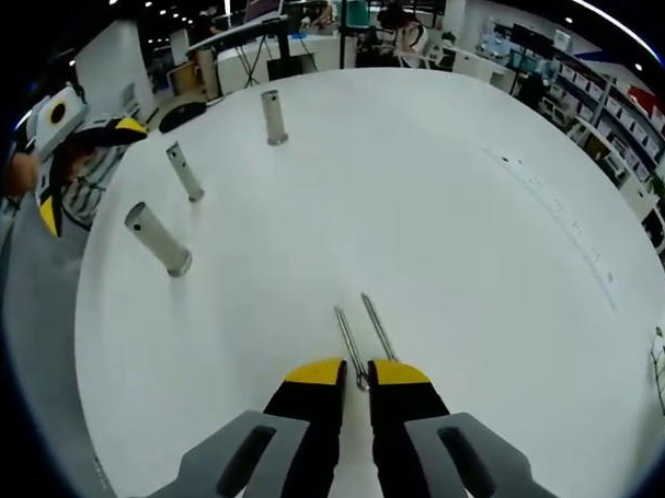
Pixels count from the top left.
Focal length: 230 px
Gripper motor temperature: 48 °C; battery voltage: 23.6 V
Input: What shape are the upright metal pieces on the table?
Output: They are cylindrical.
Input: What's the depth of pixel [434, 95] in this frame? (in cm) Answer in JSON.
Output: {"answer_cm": 37.2}
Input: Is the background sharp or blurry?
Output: The background looks rather blurry.
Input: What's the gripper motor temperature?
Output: The gripper motor temperature is 48 °C.
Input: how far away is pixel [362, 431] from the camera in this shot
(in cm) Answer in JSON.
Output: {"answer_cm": 9.7}
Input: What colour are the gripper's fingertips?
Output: The gripper's fingertips are yellow.
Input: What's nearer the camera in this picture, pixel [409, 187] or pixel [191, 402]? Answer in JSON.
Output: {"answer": "pixel [191, 402]"}
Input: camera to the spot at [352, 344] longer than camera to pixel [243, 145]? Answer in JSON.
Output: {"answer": false}
